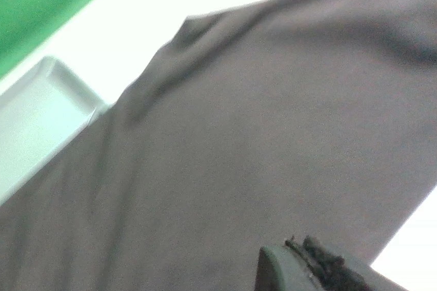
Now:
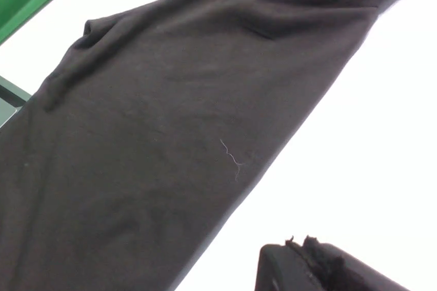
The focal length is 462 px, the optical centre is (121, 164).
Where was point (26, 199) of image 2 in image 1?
[101, 238]
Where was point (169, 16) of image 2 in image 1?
[283, 17]
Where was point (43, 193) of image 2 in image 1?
[121, 234]
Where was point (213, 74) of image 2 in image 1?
[339, 105]
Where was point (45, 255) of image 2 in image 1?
out of view
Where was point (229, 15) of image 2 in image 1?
[364, 26]
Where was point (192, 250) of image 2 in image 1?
out of view
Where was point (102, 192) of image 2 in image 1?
[194, 244]
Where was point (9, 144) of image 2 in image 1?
[81, 164]
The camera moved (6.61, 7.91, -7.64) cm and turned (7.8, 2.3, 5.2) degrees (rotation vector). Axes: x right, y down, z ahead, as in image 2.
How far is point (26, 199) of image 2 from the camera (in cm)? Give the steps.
Match in image 1: (101, 238)
Lens distortion: small
Without the rotation = (101, 238) rotated by (-7.8, -2.3, -5.2) degrees = (91, 307)
Shift in y = 307 - 199 = 108 px
Pixels from centre = 307 - 164 = 143 px
Depth = (focal length * move down - pixels from centre * move ahead) / shift = (462 * 7.91 - 143 * (-7.64)) / 108 = (3654.42 - (-1092.52)) / 108 = 4746.94 / 108 = 44.0 cm
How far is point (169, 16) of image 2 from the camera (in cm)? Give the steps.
Match in image 1: (283, 17)
Lens distortion: small
Without the rotation = (283, 17) rotated by (-7.8, -2.3, -5.2) degrees = (247, 73)
Shift in x = 247 - 169 = 78 px
Pixels from centre = 247 - 121 = 126 px
Depth = (focal length * move right - pixels from centre * move ahead) / shift = (462 * 6.61 - 126 * (-7.64)) / 78 = (3053.82 - (-962.64)) / 78 = 4016.46 / 78 = 51.5 cm
